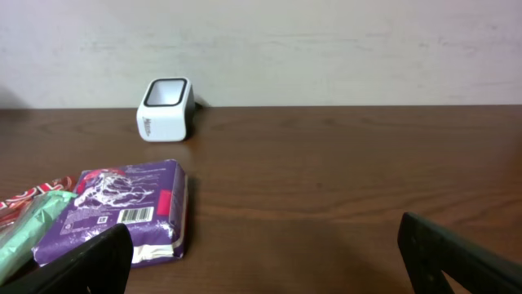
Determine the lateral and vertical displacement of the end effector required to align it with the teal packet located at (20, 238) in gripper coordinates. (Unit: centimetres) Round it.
left by 25 cm and down by 13 cm
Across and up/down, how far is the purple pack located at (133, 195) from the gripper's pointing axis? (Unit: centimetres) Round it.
left by 13 cm and down by 9 cm
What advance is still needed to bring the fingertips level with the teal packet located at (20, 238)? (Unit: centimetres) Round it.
13 cm
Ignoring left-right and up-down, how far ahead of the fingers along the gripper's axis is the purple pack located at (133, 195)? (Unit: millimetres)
160 mm
